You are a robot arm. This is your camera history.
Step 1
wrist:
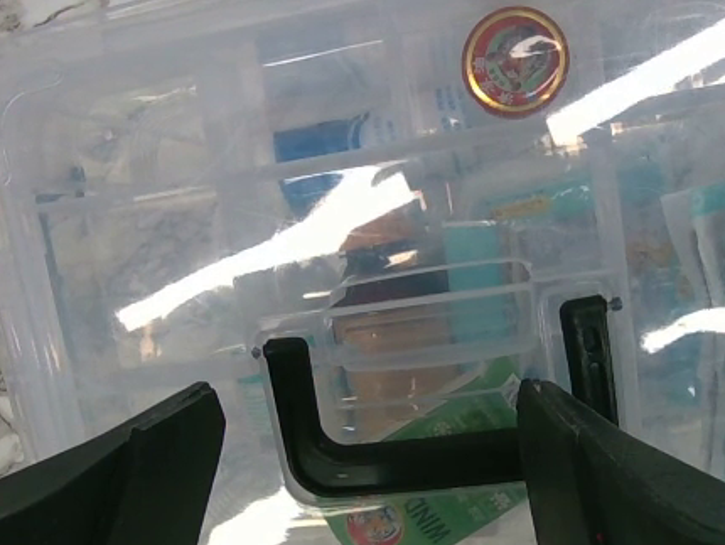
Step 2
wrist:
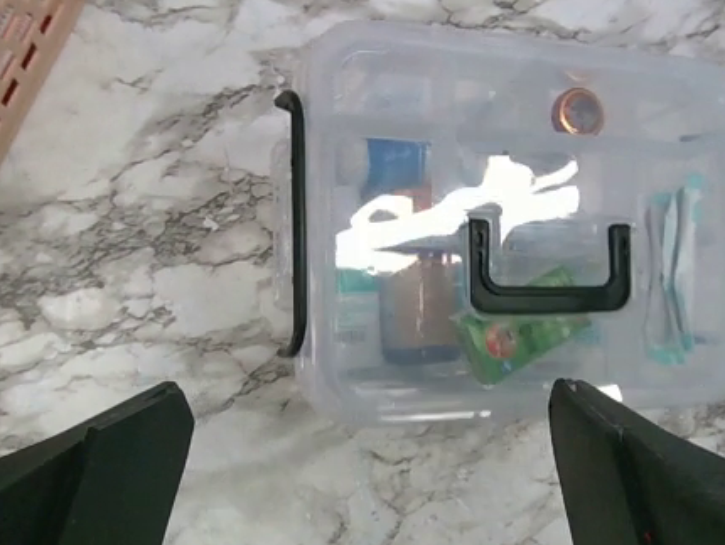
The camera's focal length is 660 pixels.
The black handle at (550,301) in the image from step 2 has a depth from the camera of 28.3 cm.
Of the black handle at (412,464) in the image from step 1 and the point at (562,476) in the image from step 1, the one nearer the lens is the point at (562,476) in the image from step 1.
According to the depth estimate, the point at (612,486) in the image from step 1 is 8.5 cm from the camera.
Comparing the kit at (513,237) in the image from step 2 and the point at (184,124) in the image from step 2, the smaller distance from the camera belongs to the kit at (513,237) in the image from step 2.
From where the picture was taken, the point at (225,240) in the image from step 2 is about 38.5 cm away.
